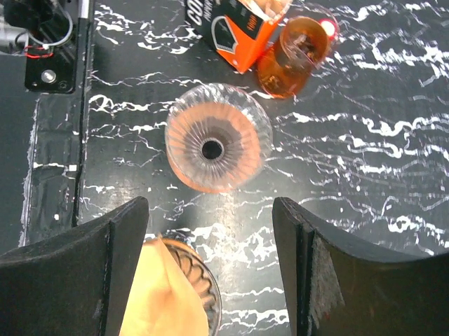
Operator: The orange-and-black cardboard filter box at (237,31): how far in front of the fingers, along the direction the hand points (m)? Round it.
Robot: 0.31 metres
Operator: Which way should I jog the tool to line it up with the orange-and-black cardboard filter box at (237,31), left or right?
Robot: right
